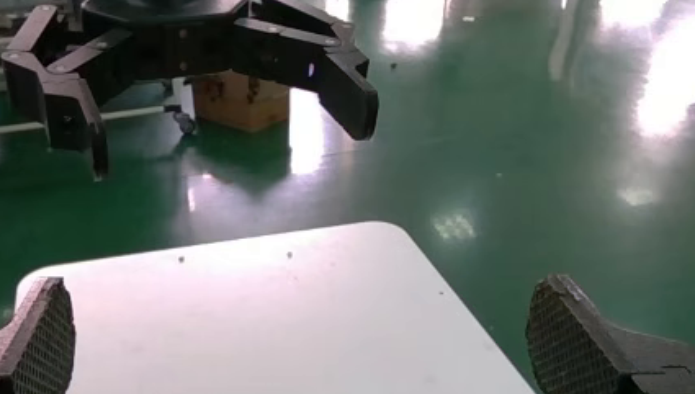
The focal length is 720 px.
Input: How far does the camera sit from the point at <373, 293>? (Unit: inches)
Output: approx. 38.9in
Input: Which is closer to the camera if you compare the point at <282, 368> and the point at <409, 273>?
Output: the point at <282, 368>
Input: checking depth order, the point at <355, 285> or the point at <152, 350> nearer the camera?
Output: the point at <152, 350>
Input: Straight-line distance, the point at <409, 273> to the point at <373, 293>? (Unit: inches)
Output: approx. 2.9in
